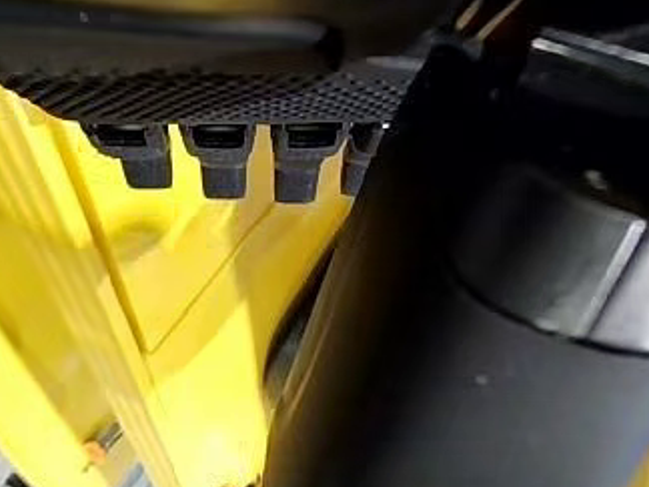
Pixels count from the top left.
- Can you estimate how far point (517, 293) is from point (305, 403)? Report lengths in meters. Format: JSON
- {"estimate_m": 0.037}
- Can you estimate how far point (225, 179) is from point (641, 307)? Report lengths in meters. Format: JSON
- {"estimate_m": 0.113}
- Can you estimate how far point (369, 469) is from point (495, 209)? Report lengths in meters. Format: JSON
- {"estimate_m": 0.039}
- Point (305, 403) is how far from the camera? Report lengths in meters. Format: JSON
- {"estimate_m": 0.089}
